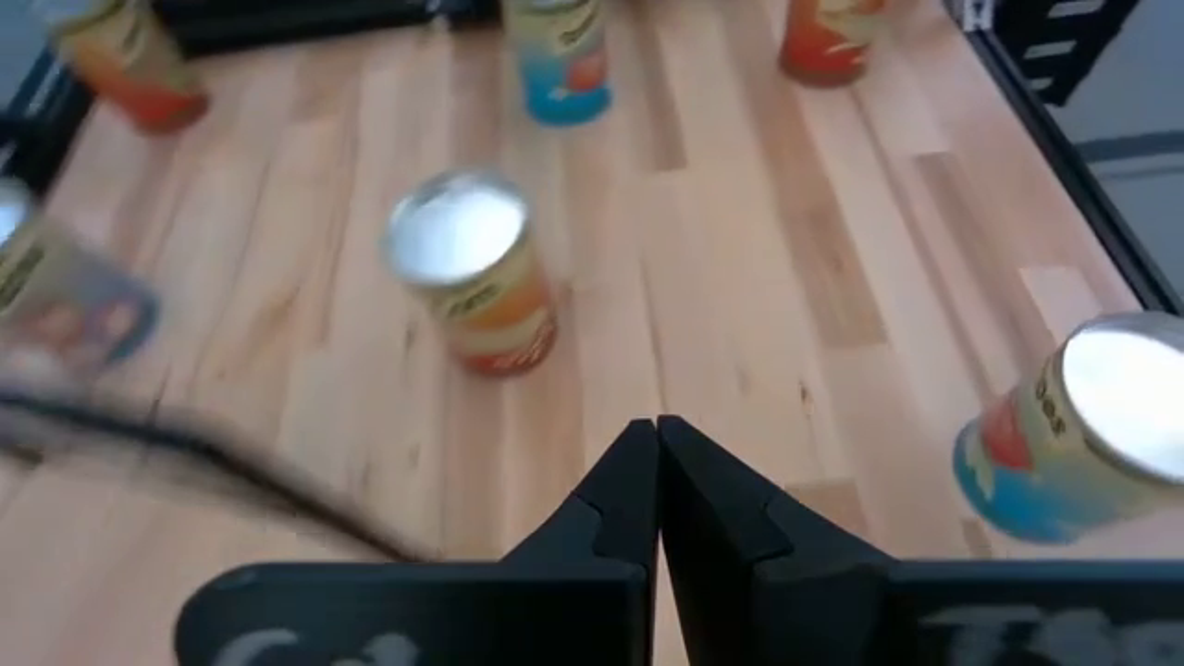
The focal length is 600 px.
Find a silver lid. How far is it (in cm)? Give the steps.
Pixel: (457, 222)
Edges: (392, 268), (514, 187)
Apparent span = √((514 − 392)² + (268 − 187)²) = 146 px
Actual span ≈ 6.8 cm
Distance from the camera = focal length × actual span / apparent span = 600 × 6.8 / 146 = 27.9 cm
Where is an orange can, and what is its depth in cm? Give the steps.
Pixel: (833, 30)
Edges: (783, 42), (870, 42)
Apparent span = 870 − 783 = 87 px
Actual span ≈ 5.8 cm
Distance from the camera = focal length × actual span / apparent span = 600 × 5.8 / 87 = 40.0 cm
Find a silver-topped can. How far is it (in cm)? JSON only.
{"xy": [80, 308], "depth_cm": 33.8}
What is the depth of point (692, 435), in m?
0.10
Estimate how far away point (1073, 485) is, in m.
0.23
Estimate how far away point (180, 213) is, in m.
0.43
